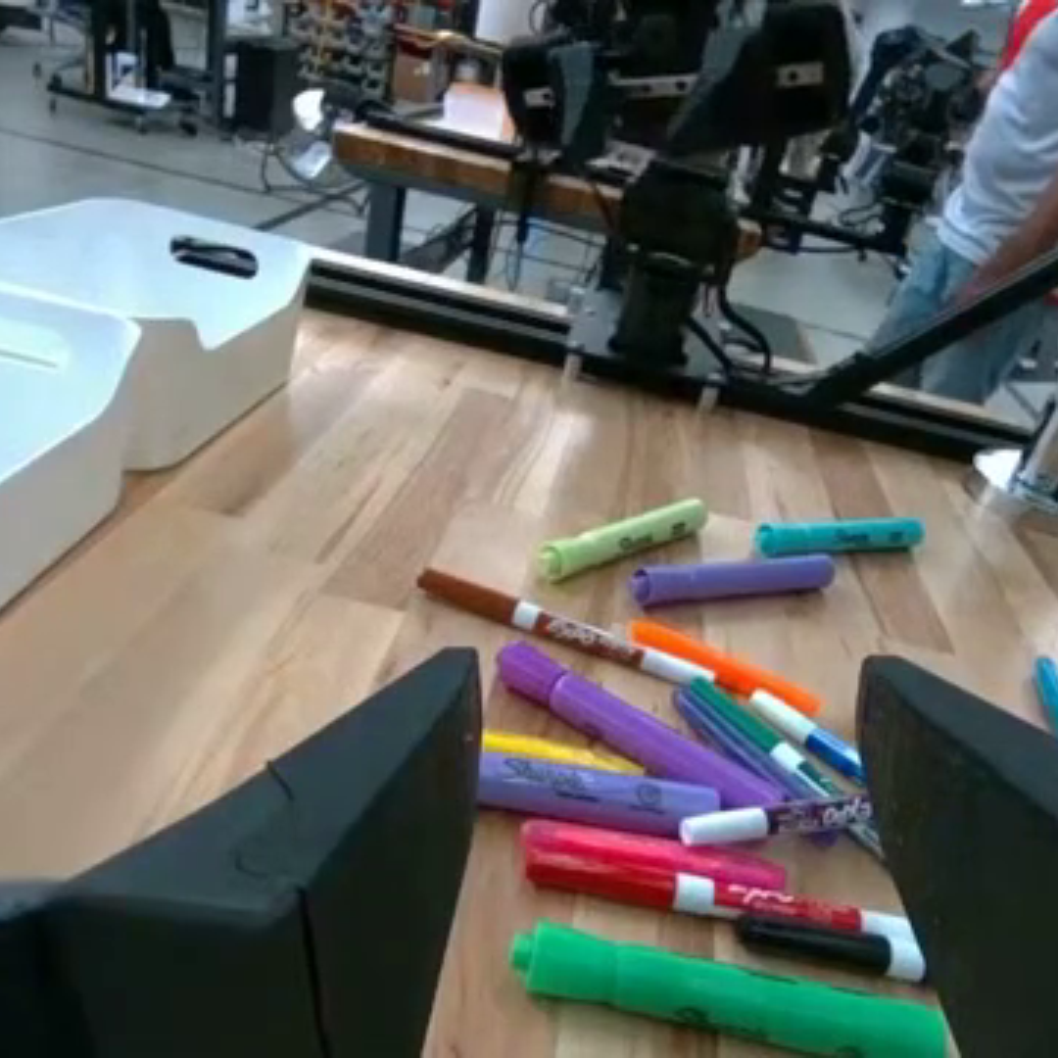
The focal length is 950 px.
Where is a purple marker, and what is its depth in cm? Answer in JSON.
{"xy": [542, 680], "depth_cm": 36.8}
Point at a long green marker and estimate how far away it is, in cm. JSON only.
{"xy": [815, 789], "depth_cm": 35.2}
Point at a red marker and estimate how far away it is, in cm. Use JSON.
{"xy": [645, 886], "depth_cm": 28.9}
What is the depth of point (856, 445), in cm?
74.1
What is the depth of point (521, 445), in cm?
59.9
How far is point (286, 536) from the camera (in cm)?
44.2
